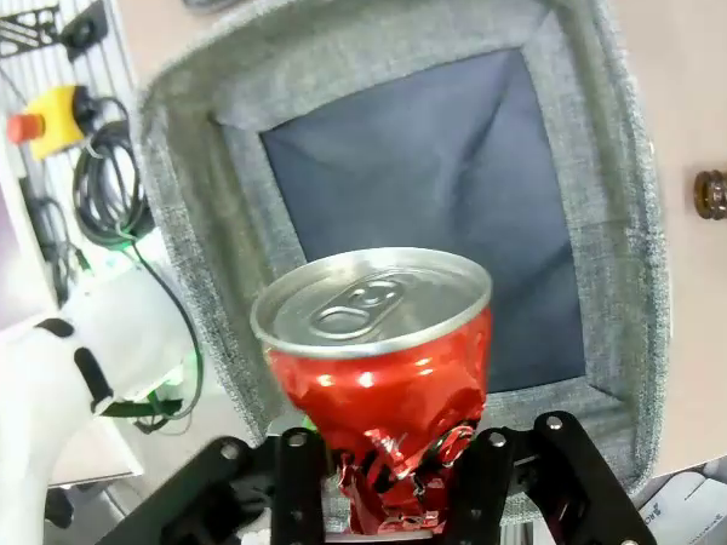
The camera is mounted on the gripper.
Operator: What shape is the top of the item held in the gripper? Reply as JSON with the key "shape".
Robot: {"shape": "round"}
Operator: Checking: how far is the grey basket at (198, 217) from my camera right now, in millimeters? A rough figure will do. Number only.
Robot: 221
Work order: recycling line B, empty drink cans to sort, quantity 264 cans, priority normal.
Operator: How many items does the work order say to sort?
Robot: The work order says to sort 264 cans.
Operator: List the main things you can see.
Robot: Red can, gripper, fabric basket, black cable, white robot arm, red button on a yellow box
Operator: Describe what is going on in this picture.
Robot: A black gripper is holding a crushed red drink can above a grey fabric basket with a dark bottom. The basket looks empty and sits on a light tan surface. To the left are a white robot arm, a coiled black cable and a yellow box with a red button.
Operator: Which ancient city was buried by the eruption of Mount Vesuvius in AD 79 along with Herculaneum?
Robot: Pompeii
